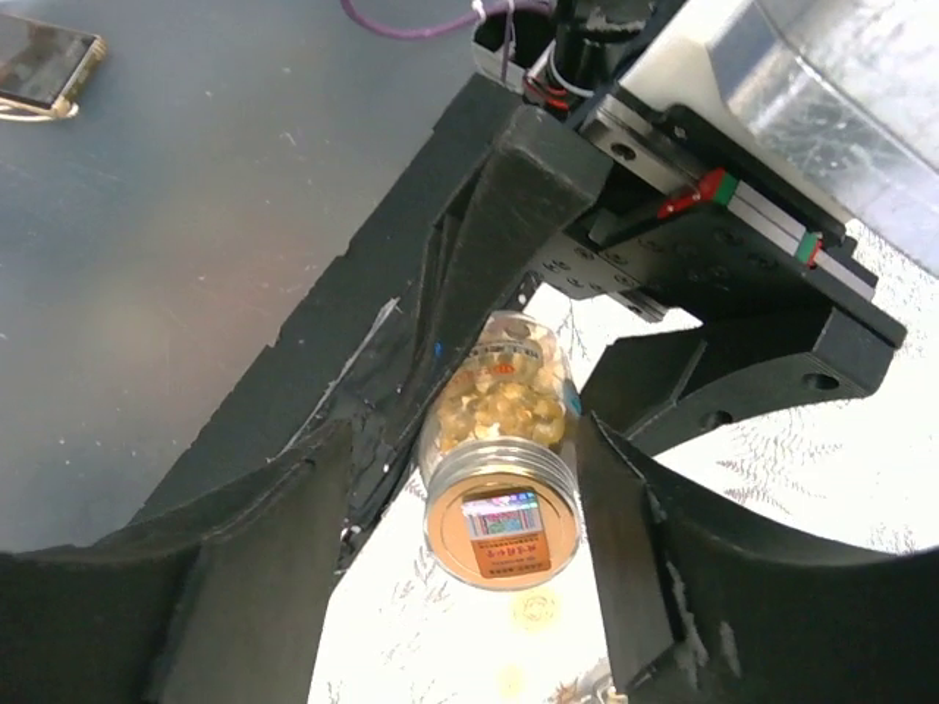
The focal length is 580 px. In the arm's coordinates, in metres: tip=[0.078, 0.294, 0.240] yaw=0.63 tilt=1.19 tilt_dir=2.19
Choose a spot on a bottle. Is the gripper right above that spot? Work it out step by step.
Bottle: at (496, 462)
Spot straight below the gripper: (464, 432)
Gap right in the image ≈ 0.008 m
Gap up in the image ≈ -0.009 m
Image right, in the arm's axes = (cos(yaw), sin(yaw)) = (cos(0.63), sin(0.63)) = (0.808, 0.589)
Image up, in the arm's axes = (-sin(yaw), cos(yaw)) = (-0.589, 0.808)
Move = gap right × image right + gap up × image up = 0.008 × (0.808, 0.589) + (-0.009) × (-0.589, 0.808) = (0.012, -0.003) m
Goal = tip + move = (0.078, 0.294) + (0.012, -0.003) = (0.090, 0.291) m
Length of the move = √(0.012² + (-0.003)²) = 0.012 m
Lined up (within 0.02 m)? 0.012 < 0.02, so yes
